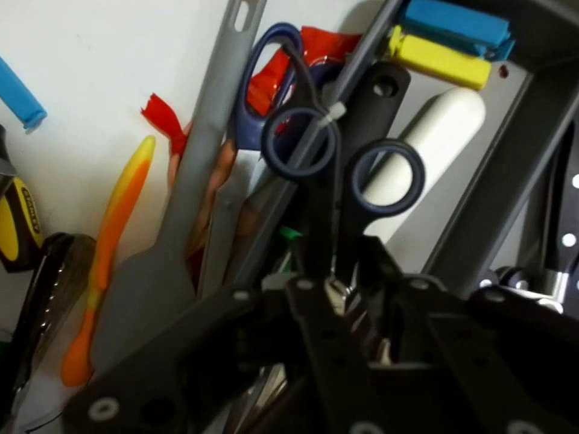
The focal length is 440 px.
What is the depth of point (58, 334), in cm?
28.8
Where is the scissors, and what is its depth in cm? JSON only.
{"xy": [316, 176], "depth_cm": 15.5}
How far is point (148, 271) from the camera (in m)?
0.269
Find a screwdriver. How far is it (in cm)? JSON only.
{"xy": [13, 228], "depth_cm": 25.7}
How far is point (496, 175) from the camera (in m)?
0.254
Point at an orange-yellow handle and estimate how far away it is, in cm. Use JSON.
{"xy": [75, 369], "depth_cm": 27.9}
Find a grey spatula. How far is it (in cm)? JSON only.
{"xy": [150, 293], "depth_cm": 26.9}
